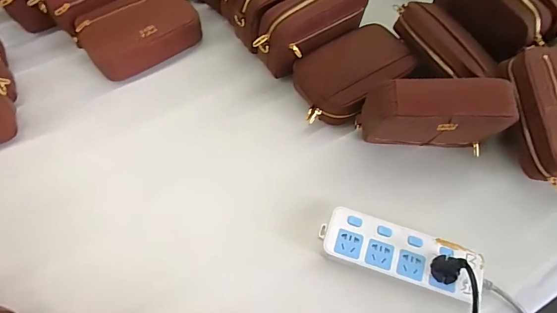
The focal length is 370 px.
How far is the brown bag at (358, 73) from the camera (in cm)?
61.2
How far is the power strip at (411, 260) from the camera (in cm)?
50.3
